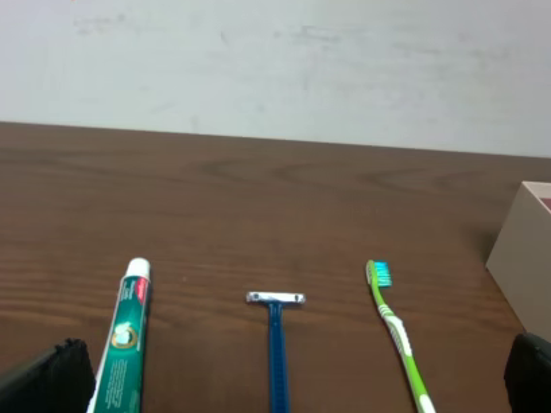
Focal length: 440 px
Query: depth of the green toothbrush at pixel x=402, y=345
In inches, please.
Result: 12.1
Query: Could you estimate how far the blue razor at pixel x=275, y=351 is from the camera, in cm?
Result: 30.1
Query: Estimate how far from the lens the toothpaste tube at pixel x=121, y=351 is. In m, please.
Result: 0.277
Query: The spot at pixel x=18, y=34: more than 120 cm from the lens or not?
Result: nope
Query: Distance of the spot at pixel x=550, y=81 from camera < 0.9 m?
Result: yep
